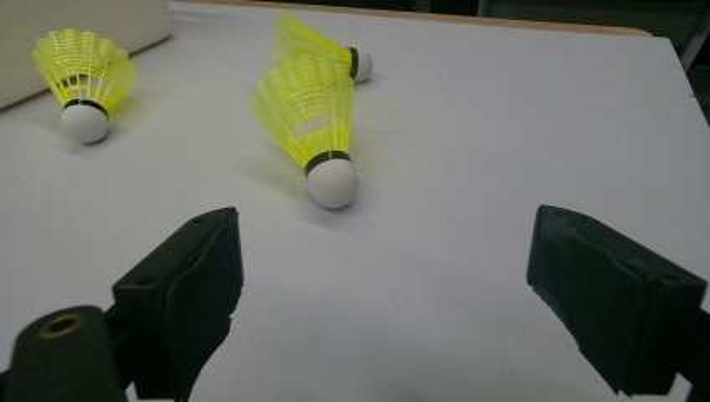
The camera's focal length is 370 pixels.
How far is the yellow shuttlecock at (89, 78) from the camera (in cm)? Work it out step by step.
Physical span ≈ 7.6 cm
Endpoints: (68, 29), (108, 120)
Apparent span = sqrt((108 - 68)^2 + (120 - 29)^2) = 99 px
Distance = focal length * physical span / apparent span = 370 * 7.6 / 99 = 28.4 cm
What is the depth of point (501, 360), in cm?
13.1
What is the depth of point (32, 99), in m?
0.323
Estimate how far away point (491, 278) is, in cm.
15.8
